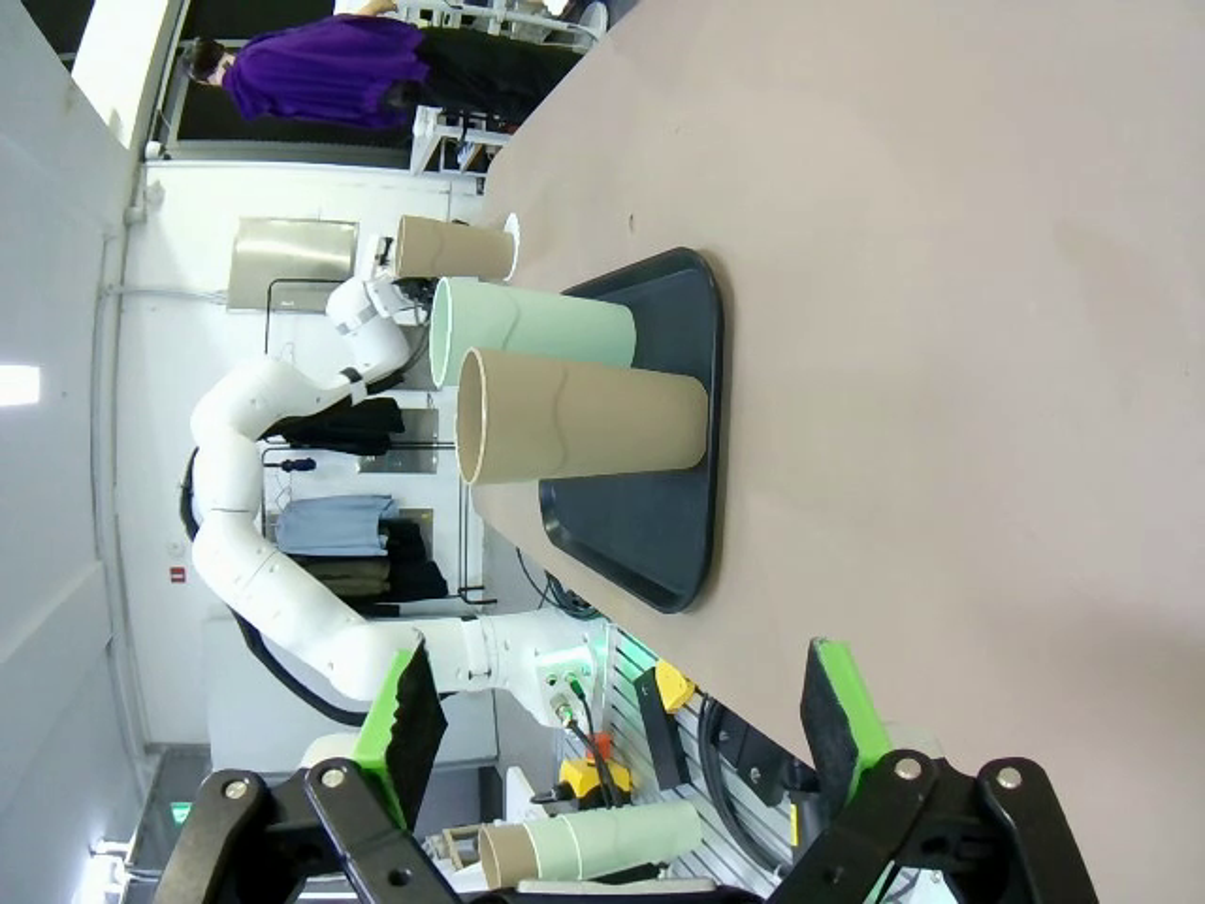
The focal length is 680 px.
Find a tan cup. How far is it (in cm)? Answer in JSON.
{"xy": [537, 419], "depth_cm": 39.2}
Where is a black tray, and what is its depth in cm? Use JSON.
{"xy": [637, 528], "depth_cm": 55.3}
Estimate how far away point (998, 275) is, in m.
0.247
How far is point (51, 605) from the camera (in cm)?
256.1
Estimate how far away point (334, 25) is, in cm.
177.5
